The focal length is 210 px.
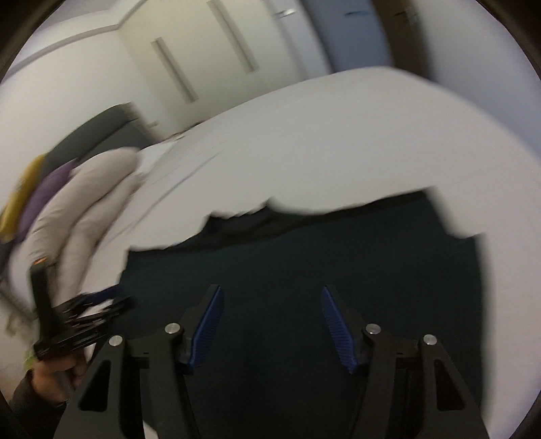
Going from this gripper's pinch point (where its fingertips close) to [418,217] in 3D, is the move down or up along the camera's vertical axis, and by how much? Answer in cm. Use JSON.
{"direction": "up", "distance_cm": 5.4}

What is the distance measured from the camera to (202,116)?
1962 mm

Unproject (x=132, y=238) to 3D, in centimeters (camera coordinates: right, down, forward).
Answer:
(-37.5, 1.0, 47.4)

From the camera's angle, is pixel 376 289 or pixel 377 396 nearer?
pixel 377 396

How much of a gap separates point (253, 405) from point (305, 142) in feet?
1.425

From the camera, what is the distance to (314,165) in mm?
324

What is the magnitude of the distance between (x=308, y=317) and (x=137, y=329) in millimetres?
230

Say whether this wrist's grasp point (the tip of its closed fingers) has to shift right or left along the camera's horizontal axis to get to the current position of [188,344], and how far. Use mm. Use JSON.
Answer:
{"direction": "left", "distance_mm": 33}

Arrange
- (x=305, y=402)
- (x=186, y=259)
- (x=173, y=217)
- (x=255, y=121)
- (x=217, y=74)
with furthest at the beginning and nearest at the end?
(x=217, y=74), (x=255, y=121), (x=173, y=217), (x=186, y=259), (x=305, y=402)

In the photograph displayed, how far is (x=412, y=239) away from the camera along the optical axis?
16.8 cm

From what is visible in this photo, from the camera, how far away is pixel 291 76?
1580 mm

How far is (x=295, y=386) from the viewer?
0.425 feet

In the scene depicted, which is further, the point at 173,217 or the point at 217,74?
the point at 217,74

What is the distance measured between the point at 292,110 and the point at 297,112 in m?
0.045

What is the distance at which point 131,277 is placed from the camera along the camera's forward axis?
1.017 feet

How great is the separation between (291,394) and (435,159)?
332mm

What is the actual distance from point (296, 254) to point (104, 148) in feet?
5.698

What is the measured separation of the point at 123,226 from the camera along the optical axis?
0.582 metres

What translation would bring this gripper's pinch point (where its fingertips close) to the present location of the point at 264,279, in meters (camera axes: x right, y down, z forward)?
(-0.008, 0.009, 0.081)

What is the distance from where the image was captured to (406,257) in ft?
0.525

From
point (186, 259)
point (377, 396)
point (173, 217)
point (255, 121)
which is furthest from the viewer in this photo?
point (255, 121)

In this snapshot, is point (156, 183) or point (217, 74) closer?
point (156, 183)

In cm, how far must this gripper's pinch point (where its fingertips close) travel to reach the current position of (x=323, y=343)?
6.5

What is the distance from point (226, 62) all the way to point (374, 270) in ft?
7.302

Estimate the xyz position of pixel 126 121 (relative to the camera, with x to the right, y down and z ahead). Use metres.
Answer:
(-1.277, -0.997, 1.295)

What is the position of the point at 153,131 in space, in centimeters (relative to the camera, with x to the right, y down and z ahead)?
(-112.4, -98.4, 157.7)

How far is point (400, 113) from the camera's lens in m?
0.335
